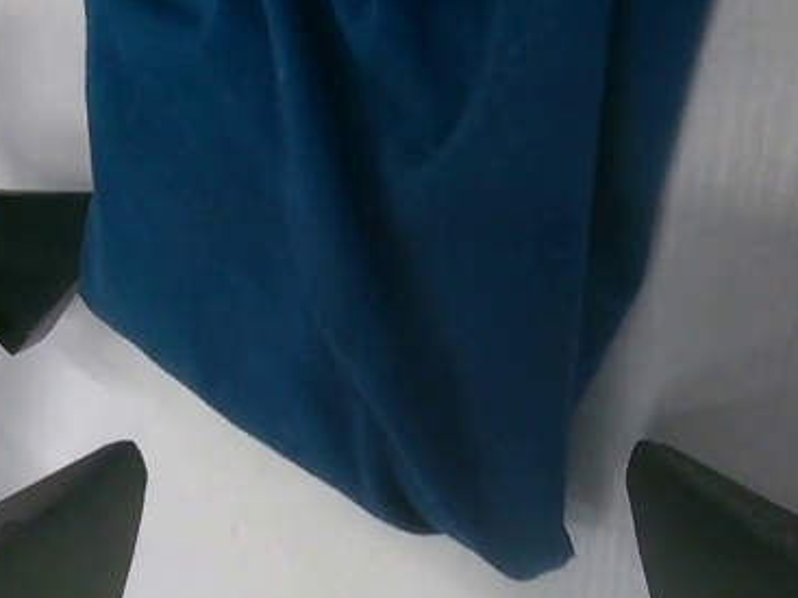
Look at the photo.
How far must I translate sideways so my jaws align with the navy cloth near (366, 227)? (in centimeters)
left 0.3cm

